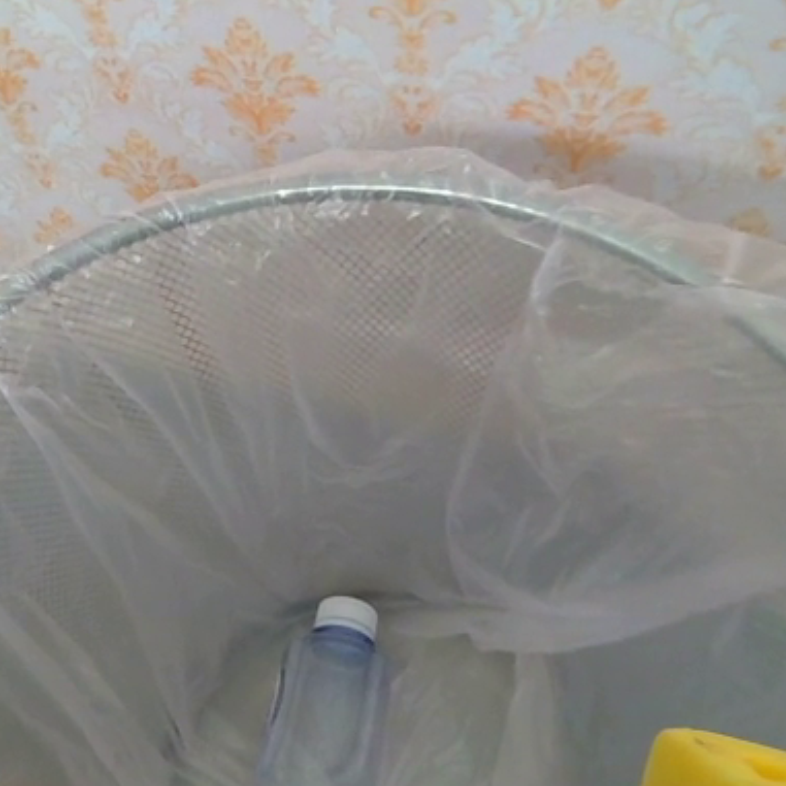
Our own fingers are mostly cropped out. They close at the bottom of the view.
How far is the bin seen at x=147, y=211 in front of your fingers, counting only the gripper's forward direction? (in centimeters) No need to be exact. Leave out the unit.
18
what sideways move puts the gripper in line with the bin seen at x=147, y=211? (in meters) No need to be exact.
0.04 left
